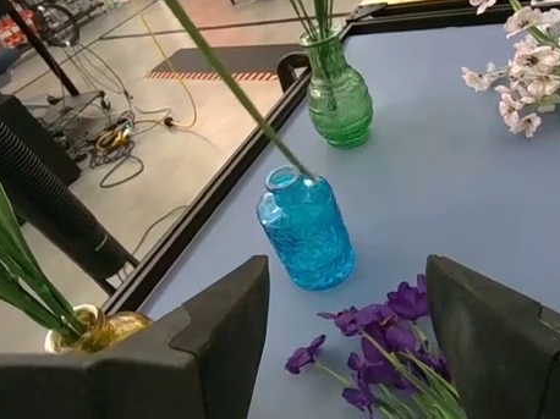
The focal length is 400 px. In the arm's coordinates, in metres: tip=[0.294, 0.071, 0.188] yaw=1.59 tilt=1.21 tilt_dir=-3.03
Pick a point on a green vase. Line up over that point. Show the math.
Green vase: at (340, 95)
Going straight down, the gripper lands: below the image
Error right in the image ≈ -0.010 m
Error up in the image ≈ 0.333 m
Image right, in the arm's axes = (cos(yaw), sin(yaw)) = (cos(1.59), sin(1.59)) = (-0.019, 1.000)
Image up, in the arm's axes = (-sin(yaw), cos(yaw)) = (-1.000, -0.019)
Move = error right × image right + error up × image up = -0.010 × (-0.019, 1.000) + 0.333 × (-1.000, -0.019) = (-0.333, -0.016) m
New position = tip + move = (0.294, 0.071) + (-0.333, -0.016) = (-0.039, 0.055) m
Length of the move = √((-0.333)² + (-0.016)²) = 0.333 m
Already lined up (within 0.02 m)? 0.333 ≥ 0.02, so no
